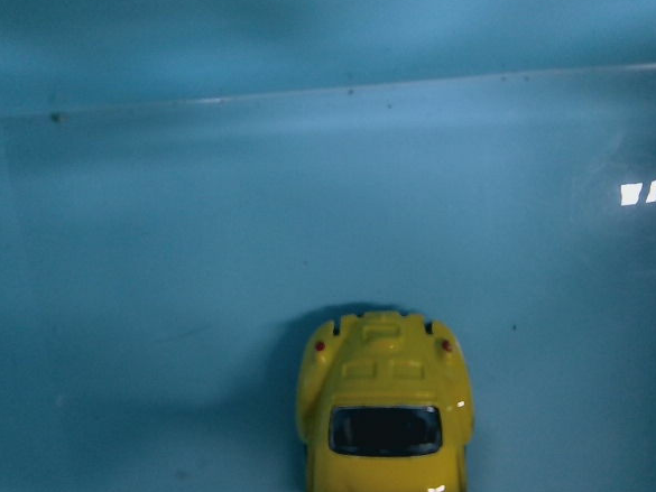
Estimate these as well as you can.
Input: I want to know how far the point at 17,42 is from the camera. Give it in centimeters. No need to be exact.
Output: 14cm
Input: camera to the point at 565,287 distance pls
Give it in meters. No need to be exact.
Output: 0.15m
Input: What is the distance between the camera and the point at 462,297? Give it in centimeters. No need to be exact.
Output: 15cm
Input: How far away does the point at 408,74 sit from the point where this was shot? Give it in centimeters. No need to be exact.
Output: 14cm
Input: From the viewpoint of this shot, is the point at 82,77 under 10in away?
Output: Yep
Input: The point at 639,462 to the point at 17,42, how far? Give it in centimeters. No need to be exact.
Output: 22cm
